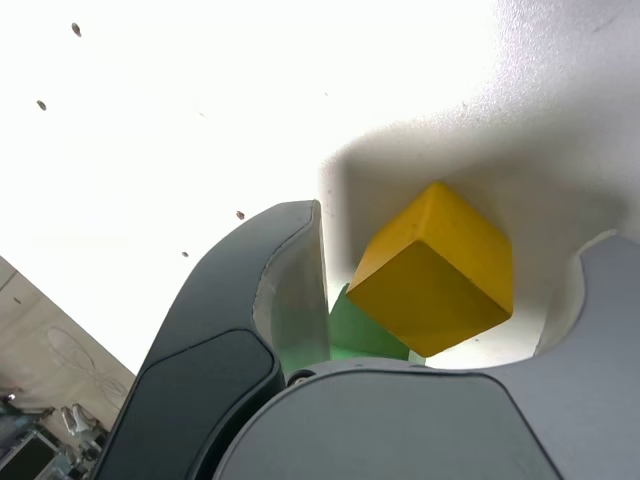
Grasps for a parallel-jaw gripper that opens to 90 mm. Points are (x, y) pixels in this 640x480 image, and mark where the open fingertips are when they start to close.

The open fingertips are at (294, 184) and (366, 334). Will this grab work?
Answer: No

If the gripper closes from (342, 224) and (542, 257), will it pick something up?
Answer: Yes

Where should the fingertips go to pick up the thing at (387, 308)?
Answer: [[355, 265], [526, 227]]

